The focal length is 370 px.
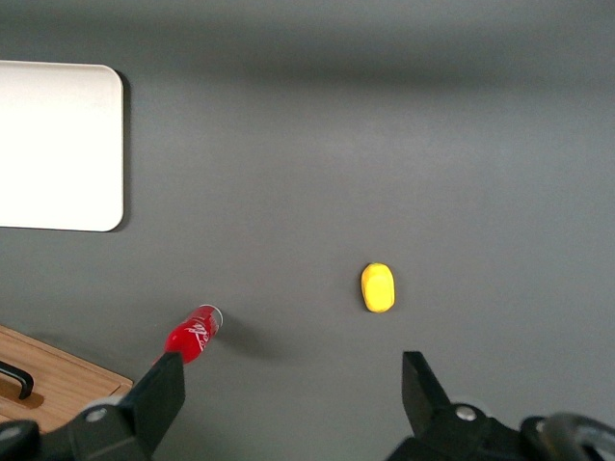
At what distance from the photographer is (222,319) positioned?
0.634 meters

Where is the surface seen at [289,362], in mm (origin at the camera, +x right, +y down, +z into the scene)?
(-31, 226, 638)

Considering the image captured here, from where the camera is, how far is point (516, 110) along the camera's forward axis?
587 mm

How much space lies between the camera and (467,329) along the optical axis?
62.5 cm

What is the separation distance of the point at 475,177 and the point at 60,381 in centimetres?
73.1

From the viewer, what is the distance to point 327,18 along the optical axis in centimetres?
58.0

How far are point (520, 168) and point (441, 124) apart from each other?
147 mm

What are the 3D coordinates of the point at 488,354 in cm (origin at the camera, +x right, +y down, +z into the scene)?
(31.0, 21.2, 62.8)

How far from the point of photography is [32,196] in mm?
619

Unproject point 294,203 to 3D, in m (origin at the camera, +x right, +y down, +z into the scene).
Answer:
(-0.021, -0.045, 0.610)

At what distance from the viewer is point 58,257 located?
24.80 inches

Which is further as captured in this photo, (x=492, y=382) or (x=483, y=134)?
(x=492, y=382)

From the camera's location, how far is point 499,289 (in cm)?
61.6

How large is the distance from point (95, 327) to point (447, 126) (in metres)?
0.680

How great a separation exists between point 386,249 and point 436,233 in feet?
0.283

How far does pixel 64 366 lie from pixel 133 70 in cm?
49.5

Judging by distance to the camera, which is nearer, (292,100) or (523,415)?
(292,100)

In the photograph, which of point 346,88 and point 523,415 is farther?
point 523,415

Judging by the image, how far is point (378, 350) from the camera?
632 millimetres

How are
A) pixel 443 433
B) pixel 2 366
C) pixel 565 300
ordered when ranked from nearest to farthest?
pixel 443 433
pixel 2 366
pixel 565 300

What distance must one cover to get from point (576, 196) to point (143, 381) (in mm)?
698

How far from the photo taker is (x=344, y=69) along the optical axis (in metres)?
0.587

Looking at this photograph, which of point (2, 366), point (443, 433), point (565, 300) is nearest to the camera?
point (443, 433)
